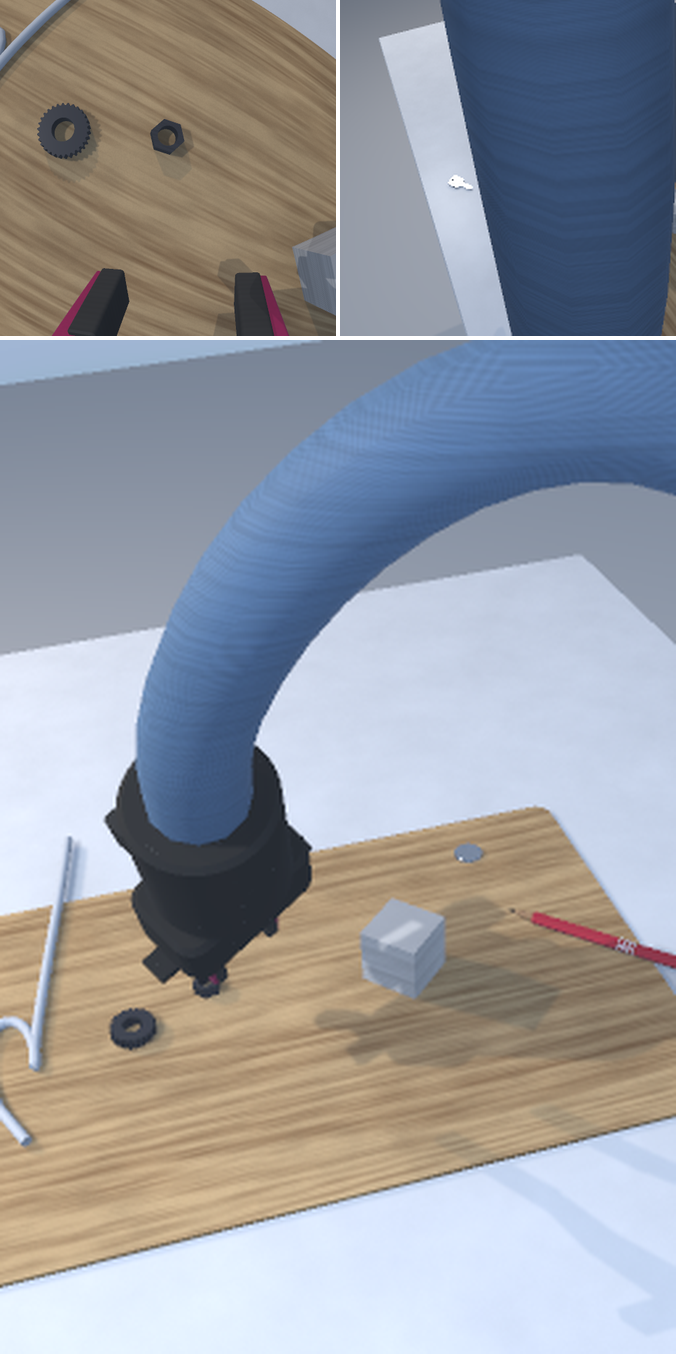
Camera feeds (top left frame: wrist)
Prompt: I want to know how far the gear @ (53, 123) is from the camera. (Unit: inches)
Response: It's about 6.0in away.

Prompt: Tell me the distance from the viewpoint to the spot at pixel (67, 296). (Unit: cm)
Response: It's roughly 15.0cm from the lens.

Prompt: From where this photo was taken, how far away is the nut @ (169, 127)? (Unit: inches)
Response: 6.4in from the camera.

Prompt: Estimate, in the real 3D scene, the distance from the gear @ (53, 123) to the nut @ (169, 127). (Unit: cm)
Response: About 6.3cm.

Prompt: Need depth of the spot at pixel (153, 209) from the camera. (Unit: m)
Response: Roughly 0.162m from the viewpoint.

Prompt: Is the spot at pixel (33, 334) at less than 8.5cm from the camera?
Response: No

